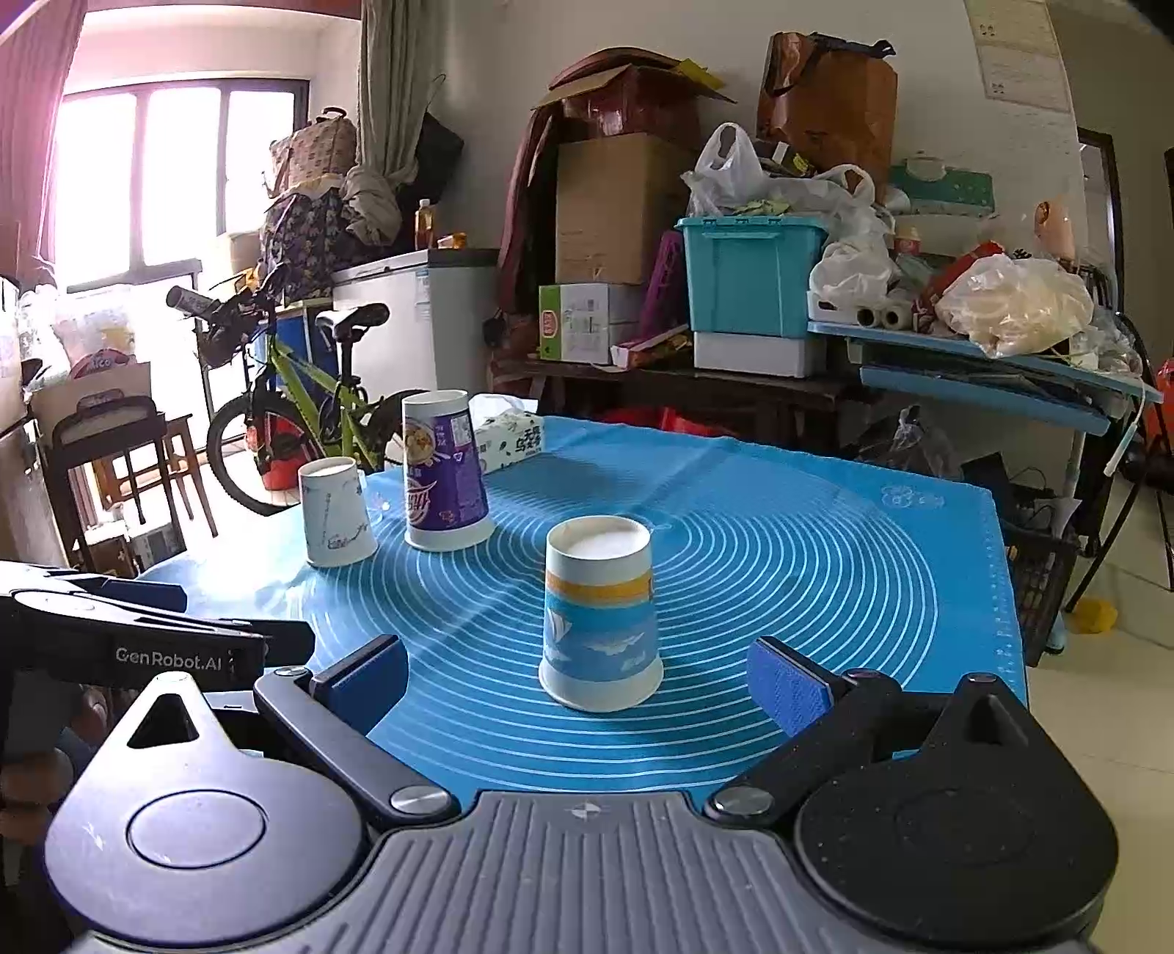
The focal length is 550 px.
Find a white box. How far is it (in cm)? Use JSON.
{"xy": [772, 356], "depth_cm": 111.4}
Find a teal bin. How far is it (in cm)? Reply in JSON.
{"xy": [748, 266], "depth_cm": 106.2}
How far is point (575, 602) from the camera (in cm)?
25.7
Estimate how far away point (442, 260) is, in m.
1.474
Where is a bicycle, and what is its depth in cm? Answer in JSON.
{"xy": [263, 415], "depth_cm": 139.5}
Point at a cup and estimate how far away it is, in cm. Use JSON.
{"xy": [601, 650], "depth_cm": 26.1}
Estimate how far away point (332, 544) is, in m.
0.418
